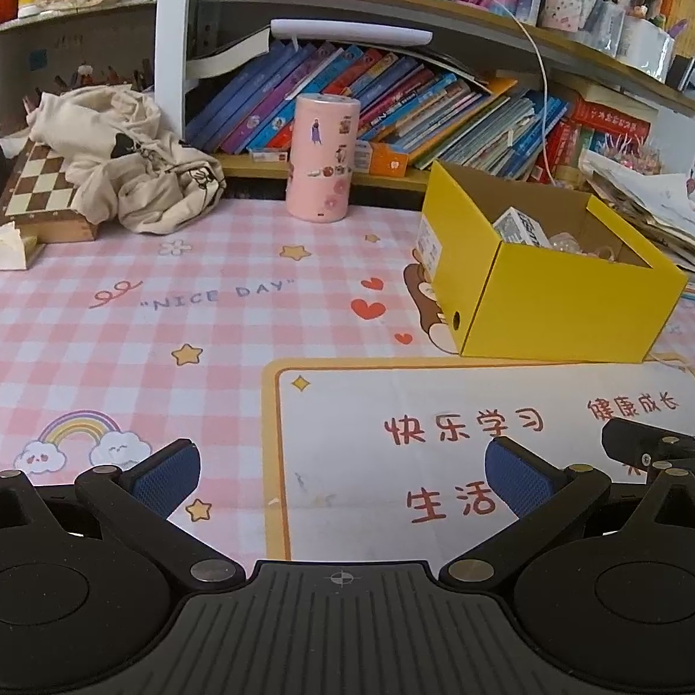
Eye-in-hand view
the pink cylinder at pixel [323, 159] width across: 83 mm
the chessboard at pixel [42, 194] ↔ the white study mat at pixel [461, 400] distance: 529 mm
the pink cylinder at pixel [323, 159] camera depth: 513 mm
